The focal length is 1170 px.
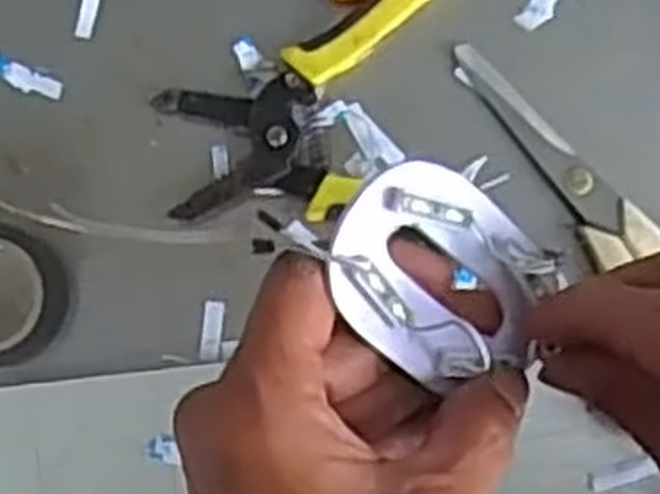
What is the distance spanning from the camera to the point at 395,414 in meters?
0.35

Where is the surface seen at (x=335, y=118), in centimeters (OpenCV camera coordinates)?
(0.2, -5.4, 49.2)

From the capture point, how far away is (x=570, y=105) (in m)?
0.49

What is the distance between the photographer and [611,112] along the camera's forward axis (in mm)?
490

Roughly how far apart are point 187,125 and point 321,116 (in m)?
0.06

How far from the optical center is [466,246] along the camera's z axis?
1.104 feet

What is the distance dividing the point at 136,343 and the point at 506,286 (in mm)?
194

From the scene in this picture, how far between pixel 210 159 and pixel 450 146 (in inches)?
3.93

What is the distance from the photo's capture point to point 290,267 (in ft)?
1.05

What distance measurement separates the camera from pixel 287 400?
300 mm

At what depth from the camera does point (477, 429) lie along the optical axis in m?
0.32

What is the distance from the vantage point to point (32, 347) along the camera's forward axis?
0.49 metres

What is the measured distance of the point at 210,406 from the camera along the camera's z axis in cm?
31.1

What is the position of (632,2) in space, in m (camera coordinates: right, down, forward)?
(0.122, -0.100, 0.497)

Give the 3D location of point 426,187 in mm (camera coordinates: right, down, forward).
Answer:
(26, -16, 325)

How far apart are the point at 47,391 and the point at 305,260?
0.21m

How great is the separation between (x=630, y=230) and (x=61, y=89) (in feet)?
0.80

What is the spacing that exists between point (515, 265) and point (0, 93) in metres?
0.26
